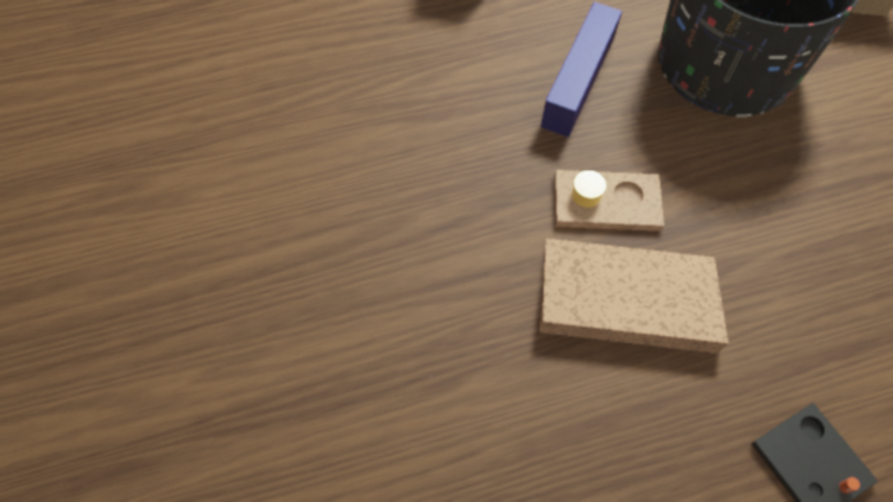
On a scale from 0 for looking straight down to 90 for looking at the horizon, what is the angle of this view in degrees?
28
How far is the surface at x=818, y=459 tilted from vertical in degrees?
90
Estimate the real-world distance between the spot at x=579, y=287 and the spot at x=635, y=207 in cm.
9.5
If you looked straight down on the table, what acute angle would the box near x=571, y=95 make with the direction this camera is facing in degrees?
22
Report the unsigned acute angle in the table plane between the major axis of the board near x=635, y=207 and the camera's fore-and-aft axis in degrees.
90
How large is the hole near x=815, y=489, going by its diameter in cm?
1.0
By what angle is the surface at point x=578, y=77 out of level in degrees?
0
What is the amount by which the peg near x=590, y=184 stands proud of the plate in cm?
1.7
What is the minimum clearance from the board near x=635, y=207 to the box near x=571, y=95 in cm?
4.1
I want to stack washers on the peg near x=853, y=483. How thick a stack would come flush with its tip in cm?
1.3
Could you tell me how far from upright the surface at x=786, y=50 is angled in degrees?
1
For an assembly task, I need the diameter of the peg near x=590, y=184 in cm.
2.6
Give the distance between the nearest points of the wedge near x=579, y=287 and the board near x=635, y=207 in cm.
1.3
